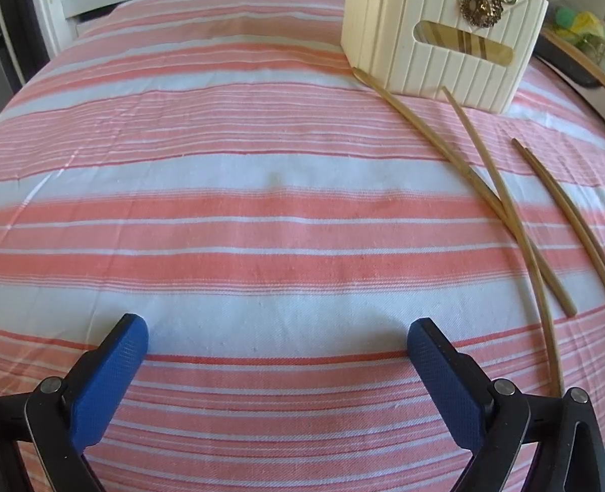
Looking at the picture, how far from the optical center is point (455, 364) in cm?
7.9

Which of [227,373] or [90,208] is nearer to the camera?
[227,373]

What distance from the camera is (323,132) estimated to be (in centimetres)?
17.6

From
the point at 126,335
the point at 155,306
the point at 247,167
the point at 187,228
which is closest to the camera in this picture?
the point at 126,335

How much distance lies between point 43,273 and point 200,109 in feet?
0.457

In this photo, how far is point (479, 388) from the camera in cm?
6.8

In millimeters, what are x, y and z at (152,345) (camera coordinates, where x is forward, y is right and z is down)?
(101, -54, 37)

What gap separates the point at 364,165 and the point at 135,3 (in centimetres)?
60.7

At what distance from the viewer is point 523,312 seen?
0.393ft

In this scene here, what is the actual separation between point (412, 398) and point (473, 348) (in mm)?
35

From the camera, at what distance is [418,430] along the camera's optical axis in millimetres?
92

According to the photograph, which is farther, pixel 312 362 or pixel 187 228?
pixel 187 228

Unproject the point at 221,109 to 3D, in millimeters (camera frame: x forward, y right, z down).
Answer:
(182, -52, -88)

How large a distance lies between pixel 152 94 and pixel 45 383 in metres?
0.206

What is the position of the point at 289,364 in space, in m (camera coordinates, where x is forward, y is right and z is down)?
(0.103, -0.004, 0.041)

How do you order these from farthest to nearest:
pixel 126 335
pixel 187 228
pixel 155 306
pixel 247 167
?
1. pixel 247 167
2. pixel 187 228
3. pixel 155 306
4. pixel 126 335

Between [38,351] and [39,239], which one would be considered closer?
[38,351]

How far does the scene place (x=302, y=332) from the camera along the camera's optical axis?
0.111m

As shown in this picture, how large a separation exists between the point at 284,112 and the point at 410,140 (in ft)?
0.269

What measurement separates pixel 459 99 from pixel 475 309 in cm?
18.7

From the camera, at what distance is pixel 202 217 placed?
0.135m

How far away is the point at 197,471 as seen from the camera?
7.8cm

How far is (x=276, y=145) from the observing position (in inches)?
6.52
